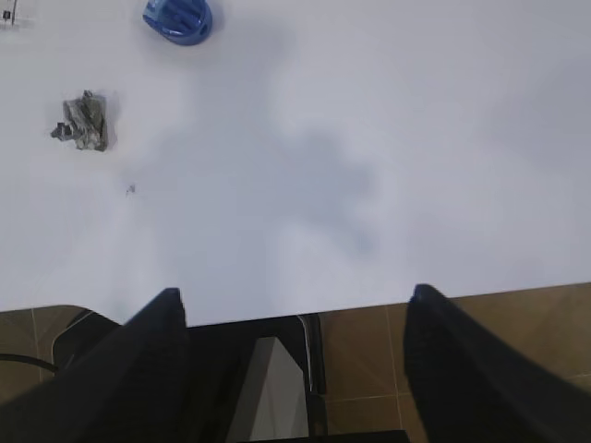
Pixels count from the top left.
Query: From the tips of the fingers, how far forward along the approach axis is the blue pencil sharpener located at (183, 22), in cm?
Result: 21.6
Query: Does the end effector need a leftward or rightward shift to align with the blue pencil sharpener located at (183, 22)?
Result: left
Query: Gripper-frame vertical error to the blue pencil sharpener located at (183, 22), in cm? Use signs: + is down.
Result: -5.8
